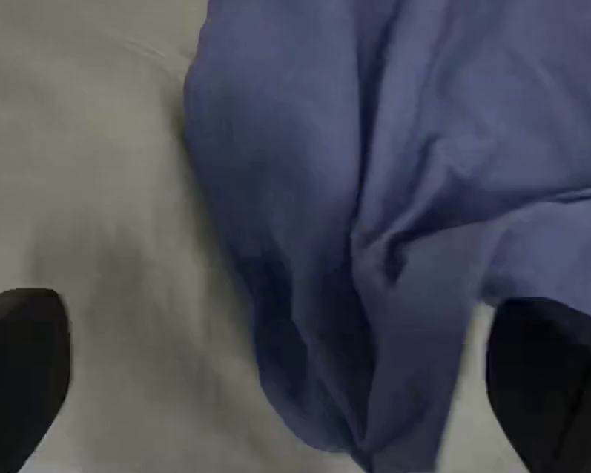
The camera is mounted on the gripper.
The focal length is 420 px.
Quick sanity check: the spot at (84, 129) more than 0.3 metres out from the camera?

No.

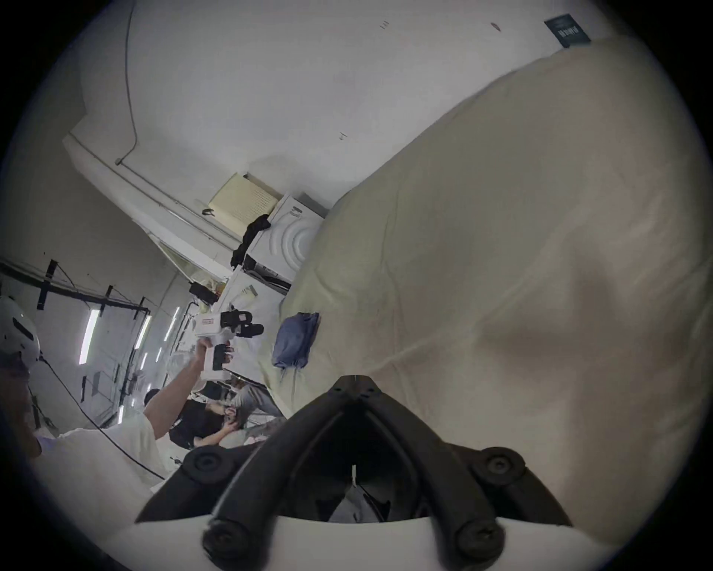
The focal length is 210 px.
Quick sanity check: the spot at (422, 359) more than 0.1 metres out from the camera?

Yes.

